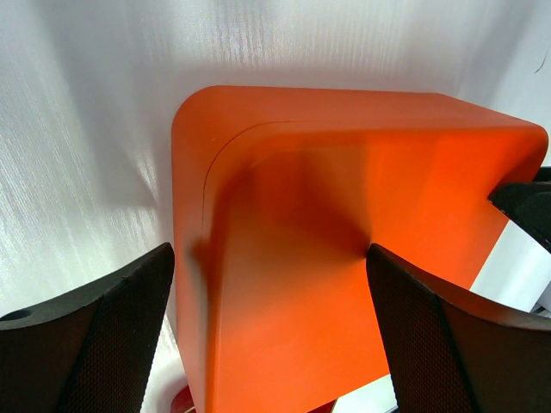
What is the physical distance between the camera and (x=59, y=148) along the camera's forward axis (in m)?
0.126

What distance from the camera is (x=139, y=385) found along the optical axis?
108 millimetres

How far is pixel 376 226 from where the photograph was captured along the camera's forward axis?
0.451ft

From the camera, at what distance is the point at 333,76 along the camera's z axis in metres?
0.164

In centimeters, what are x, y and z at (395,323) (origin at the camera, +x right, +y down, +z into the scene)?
(4.0, 3.8, 11.2)

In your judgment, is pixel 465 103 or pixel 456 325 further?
pixel 465 103

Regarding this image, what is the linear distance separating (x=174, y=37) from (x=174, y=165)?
50 millimetres

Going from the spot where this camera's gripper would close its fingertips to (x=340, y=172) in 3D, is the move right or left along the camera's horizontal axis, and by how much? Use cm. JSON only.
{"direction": "right", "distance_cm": 2.5}

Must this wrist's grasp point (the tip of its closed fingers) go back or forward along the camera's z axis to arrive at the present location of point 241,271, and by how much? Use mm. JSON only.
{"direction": "back", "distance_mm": 34}

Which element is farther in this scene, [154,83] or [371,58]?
[371,58]

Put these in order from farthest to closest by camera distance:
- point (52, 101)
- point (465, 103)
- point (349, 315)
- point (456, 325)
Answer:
point (465, 103), point (349, 315), point (52, 101), point (456, 325)

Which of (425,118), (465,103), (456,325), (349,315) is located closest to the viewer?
(456,325)

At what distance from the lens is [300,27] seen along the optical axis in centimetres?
14.4

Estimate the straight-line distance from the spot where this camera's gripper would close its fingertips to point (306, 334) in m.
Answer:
0.042

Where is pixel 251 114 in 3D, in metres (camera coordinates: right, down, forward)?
(-0.008, -0.031, 0.111)

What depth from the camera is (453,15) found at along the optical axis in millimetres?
177

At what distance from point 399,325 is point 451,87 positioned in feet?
0.534

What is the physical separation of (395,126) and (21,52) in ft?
0.417

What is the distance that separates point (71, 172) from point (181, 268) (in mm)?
61

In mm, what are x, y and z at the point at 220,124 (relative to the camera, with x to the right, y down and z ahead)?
(-18, -27, 110)

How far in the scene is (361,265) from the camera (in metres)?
0.146

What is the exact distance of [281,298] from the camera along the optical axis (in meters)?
0.132

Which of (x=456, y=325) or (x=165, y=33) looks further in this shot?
(x=165, y=33)

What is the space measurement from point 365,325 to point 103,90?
0.519 feet

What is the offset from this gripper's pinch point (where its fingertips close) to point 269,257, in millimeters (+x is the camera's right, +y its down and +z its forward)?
(1, -1, -31)

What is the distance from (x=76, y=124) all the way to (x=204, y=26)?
0.060 meters

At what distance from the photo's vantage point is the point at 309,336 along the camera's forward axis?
154 millimetres
